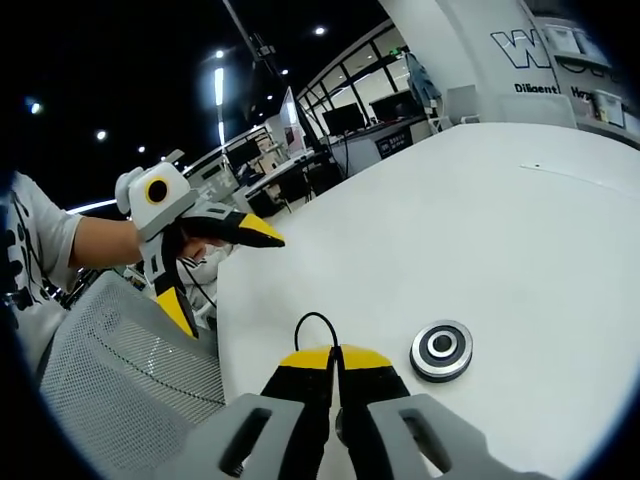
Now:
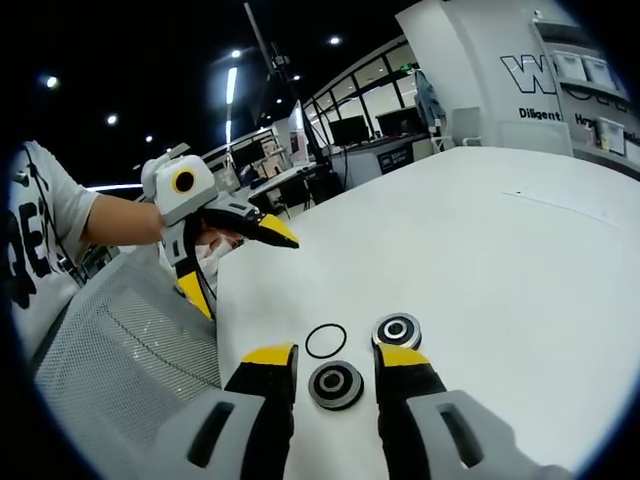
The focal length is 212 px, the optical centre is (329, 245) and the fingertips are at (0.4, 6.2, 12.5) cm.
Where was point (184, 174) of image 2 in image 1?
[156, 183]
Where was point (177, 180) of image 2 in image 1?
[149, 191]
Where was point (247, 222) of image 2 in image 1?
[227, 226]
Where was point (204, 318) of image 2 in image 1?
[187, 337]
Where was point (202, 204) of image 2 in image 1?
[179, 213]
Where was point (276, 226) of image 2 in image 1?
[258, 225]
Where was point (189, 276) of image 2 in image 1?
[168, 292]
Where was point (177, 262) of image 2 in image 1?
[156, 278]
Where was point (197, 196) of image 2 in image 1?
[172, 205]
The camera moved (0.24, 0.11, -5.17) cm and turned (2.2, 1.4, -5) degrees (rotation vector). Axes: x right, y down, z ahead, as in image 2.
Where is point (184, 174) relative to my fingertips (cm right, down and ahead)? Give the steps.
Same point in image 1: (156, 183)
Lens distortion: too large to triangulate
Estimated depth ≈ 17.8 cm
Right of the camera ≈ -15.5 cm
Down from the camera ≈ -7.6 cm
Offset = (right, down, depth) - fingertips = (-15.5, -7.6, 17.8) - (0.4, 6.2, 12.5) = (-15.9, -13.8, 5.3) cm
Between the fingers? no
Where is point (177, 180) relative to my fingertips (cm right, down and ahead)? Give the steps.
Same point in image 1: (149, 191)
Lens distortion: too large to triangulate
Estimated depth ≈ 17.3 cm
Right of the camera ≈ -16.0 cm
Down from the camera ≈ -6.8 cm
Offset = (right, down, depth) - fingertips = (-16.0, -6.8, 17.3) - (0.4, 6.2, 12.5) = (-16.4, -13.0, 4.8) cm
Between the fingers? no
